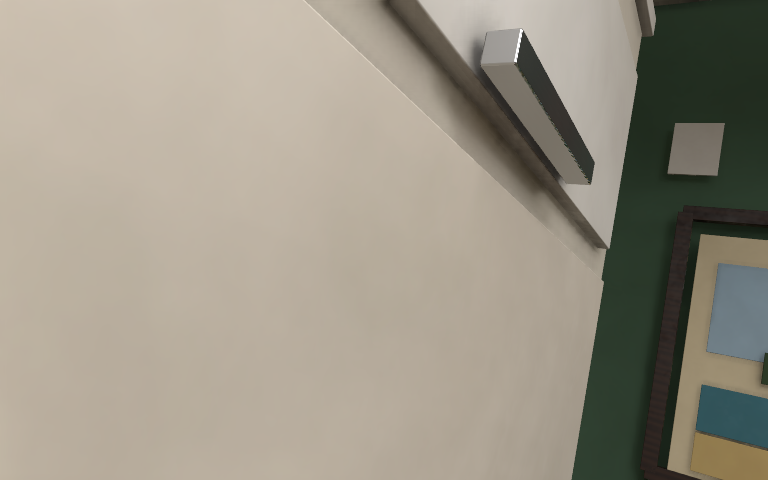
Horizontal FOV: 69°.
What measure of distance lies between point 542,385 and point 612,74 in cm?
49.6

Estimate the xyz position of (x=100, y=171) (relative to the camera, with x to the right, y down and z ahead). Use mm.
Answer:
(-101, -24, 198)

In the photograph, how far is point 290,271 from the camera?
28.9cm

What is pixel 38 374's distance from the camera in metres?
0.188

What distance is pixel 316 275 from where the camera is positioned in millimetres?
307

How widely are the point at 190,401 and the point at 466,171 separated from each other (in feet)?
0.957

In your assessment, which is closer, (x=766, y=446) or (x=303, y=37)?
(x=303, y=37)

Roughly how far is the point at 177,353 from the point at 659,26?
100.56 inches

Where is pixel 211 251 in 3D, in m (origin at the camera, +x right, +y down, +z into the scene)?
(-0.076, 0.005, 0.244)

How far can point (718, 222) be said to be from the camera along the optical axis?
1.947m

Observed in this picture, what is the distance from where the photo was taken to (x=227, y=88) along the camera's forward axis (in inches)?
9.50

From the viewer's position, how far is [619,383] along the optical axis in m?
2.060

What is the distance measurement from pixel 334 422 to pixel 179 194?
0.587 feet

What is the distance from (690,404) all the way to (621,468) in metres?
0.349

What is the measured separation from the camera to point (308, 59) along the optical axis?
28.2 centimetres

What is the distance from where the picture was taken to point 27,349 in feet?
0.603

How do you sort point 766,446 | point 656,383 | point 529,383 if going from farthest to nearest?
point 656,383 > point 766,446 > point 529,383

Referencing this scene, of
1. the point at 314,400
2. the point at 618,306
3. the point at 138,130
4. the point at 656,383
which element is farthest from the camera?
the point at 618,306

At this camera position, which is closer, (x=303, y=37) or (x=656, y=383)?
(x=303, y=37)

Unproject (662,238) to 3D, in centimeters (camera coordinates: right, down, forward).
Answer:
(105.0, -0.6, 209.7)

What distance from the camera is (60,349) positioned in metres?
0.193

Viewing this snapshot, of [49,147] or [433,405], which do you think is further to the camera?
[433,405]

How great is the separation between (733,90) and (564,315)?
1.804 meters
